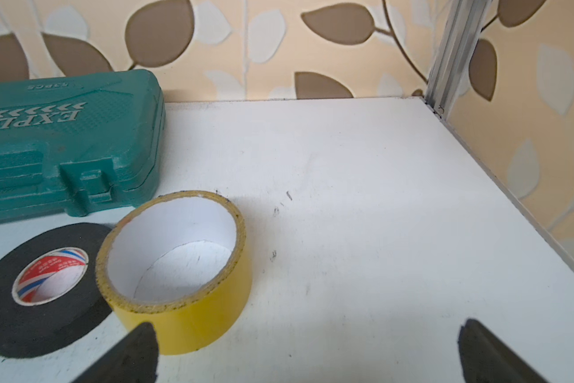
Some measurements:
[request] If the jaws kept going straight ahead, would they pass within 51 mm of the yellow tape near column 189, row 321? Return a boolean.
[reply] False
[request] Which way to the black tape roll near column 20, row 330 from the tool tip, left or right?
[reply] Left!
[request] Along the direction of approach, how far does the black tape roll lie ahead of the tips?
[reply] About 59 mm, forward only.
[request] How far forward along the tool axis does the yellow tape sit relative to the gripper's fingertips?
[reply] 55 mm in the pointing direction.
